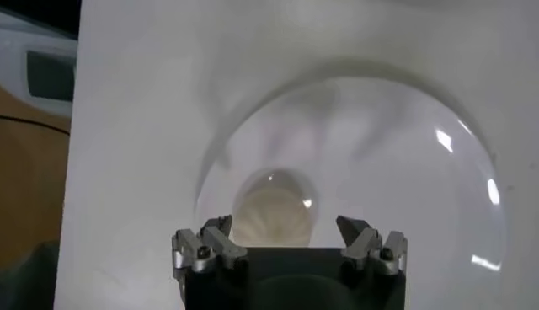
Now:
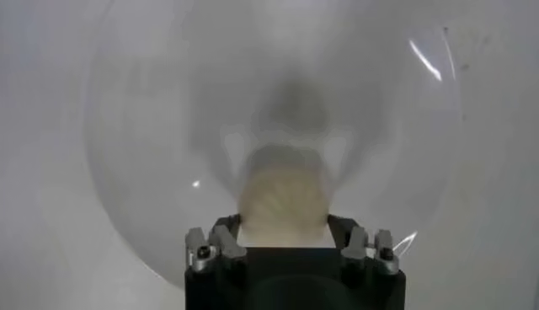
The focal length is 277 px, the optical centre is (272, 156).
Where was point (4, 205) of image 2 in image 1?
[123, 275]
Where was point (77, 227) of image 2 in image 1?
[173, 297]
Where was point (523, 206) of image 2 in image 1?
out of view
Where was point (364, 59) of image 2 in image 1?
[420, 179]
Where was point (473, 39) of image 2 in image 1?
[520, 164]
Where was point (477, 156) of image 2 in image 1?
[518, 265]
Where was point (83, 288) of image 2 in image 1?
out of view
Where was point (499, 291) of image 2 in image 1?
out of view
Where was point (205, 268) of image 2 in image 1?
on the gripper
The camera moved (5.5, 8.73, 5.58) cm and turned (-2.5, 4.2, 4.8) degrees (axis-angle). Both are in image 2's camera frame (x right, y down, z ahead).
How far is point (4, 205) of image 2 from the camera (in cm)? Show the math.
Same point in image 1: (123, 275)
Lens distortion: small
With the camera's turn undone = (123, 275) rotated by (2.5, -4.2, -4.8) degrees = (109, 279)
Parallax in x = 109 - 4 = 105 px
Pixels from centre = 109 - 272 = -163 px
Depth = (focal length * move right - pixels from centre * move ahead) / parallax = (277 * 5.5 - (-163) * 5.58) / 105 = (1523.5 - (-909.54)) / 105 = 2433.04 / 105 = 23.2 cm
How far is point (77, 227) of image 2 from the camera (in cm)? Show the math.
Same point in image 1: (173, 297)
Lens distortion: small
With the camera's turn undone = (173, 297) rotated by (2.5, -4.2, -4.8) degrees = (164, 294)
Parallax in x = 164 - 77 = 87 px
Pixels from centre = 164 - 272 = -108 px
Depth = (focal length * move right - pixels from centre * move ahead) / parallax = (277 * 5.5 - (-108) * 5.58) / 87 = (1523.5 - (-602.64)) / 87 = 2126.14 / 87 = 24.4 cm
